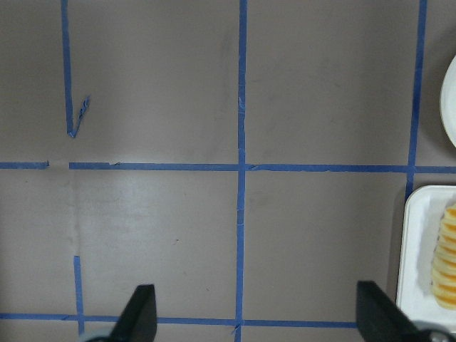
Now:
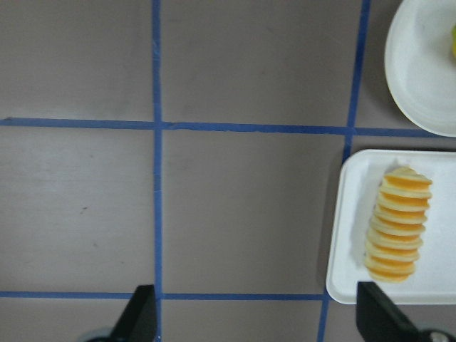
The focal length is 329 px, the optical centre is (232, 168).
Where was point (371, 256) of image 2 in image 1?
[439, 285]
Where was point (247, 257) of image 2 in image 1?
[319, 286]
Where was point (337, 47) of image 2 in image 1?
[396, 98]
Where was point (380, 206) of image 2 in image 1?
[445, 237]
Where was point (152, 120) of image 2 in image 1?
[237, 162]
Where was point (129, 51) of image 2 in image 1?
[220, 107]
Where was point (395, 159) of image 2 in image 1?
[454, 194]
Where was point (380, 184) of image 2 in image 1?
[443, 217]
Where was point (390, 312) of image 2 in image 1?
on the gripper
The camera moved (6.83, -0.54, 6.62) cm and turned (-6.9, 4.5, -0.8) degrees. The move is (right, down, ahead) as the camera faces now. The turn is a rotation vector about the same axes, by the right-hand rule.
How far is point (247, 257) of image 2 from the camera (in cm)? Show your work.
Same point in image 1: (319, 286)
Lens distortion: small
Corrected for the turn = (319, 286) rotated by (6.9, -4.5, 0.8) degrees = (288, 242)
Parallax in x = 288 - 247 = 41 px
Pixels from centre = 288 - 232 = 56 px
Depth = (focal length × move right - pixels from centre × move ahead) / parallax = (329 × 6.83 - 56 × 6.62) / 41 = (2247.07 - 370.72) / 41 = 1876.35 / 41 = 45.8 cm
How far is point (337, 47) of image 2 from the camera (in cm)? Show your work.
Same point in image 1: (396, 98)
Lens distortion: small
Corrected for the turn = (396, 98) rotated by (6.9, -4.5, 0.8) degrees = (371, 61)
Parallax in x = 371 - 337 = 34 px
Pixels from centre = 371 - 232 = 139 px
Depth = (focal length × move right - pixels from centre × move ahead) / parallax = (329 × 6.83 - 139 × 6.62) / 34 = (2247.07 - 920.18) / 34 = 1326.89 / 34 = 39.0 cm
